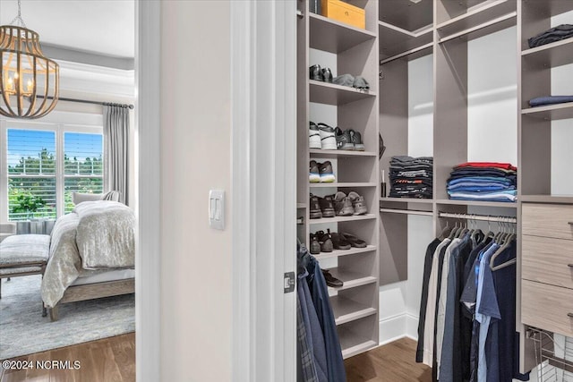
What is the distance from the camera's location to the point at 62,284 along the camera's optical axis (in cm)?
307

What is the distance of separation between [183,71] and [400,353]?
2.36 meters

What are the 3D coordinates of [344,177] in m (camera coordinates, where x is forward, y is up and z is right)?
(2.56, 0.09, 0.39)

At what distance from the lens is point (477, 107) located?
7.80ft

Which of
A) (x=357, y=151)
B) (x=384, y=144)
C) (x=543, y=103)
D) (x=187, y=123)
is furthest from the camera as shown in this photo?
(x=384, y=144)

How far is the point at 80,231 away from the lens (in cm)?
318

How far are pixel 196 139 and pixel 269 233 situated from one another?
0.46 meters

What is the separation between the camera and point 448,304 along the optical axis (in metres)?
1.95

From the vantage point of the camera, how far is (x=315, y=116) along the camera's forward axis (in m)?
2.47

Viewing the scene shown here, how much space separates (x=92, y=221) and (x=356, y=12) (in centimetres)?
265

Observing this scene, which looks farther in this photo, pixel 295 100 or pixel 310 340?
pixel 310 340

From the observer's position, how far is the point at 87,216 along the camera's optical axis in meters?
3.23

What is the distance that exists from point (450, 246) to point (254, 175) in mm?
1539

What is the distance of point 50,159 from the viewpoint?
5.84m

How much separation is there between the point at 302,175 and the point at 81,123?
5.19 m

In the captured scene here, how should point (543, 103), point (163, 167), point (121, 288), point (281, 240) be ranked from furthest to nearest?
point (121, 288) > point (543, 103) > point (163, 167) > point (281, 240)

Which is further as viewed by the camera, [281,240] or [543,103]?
[543,103]

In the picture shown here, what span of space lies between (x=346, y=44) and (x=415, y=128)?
2.74 feet

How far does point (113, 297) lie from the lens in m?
3.77

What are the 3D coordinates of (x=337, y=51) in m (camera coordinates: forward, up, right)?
(2.53, 0.94, 0.35)

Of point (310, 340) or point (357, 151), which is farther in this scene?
point (357, 151)

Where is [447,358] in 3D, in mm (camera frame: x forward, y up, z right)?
(1884, -838, 804)

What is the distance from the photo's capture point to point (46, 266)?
3166 millimetres
